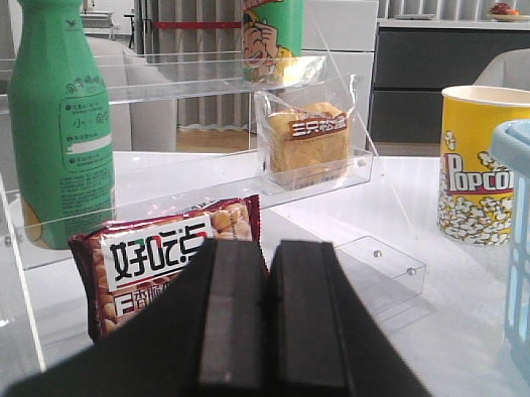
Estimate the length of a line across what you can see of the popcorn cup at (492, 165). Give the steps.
Real size ≈ 19.5 cm
Edges: (487, 244), (498, 87)
Size in the image = √((498 - 487)² + (244 - 87)²) = 157 px
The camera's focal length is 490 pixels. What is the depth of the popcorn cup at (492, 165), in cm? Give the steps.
Distance from the camera = focal length × real size / size in the image = 490 × 19.5 / 157 = 60.9 cm
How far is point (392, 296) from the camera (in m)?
0.49
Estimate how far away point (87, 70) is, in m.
0.34
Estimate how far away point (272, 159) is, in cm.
46.6
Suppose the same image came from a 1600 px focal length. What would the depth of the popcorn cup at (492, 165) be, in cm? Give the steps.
Distance from the camera = focal length × real size / size in the image = 1600 × 19.5 / 157 = 198.7 cm
